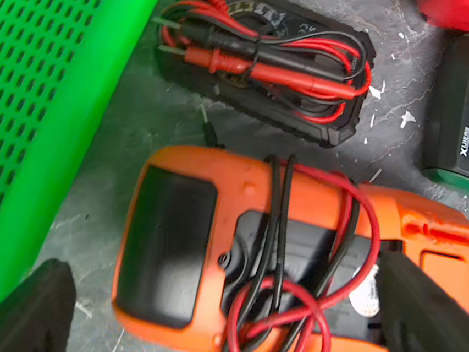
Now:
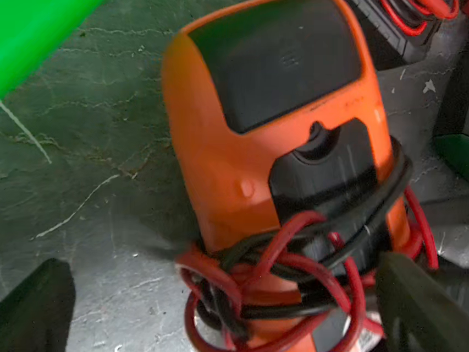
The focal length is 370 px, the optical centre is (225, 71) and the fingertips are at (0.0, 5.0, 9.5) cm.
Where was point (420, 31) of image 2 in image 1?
[338, 114]
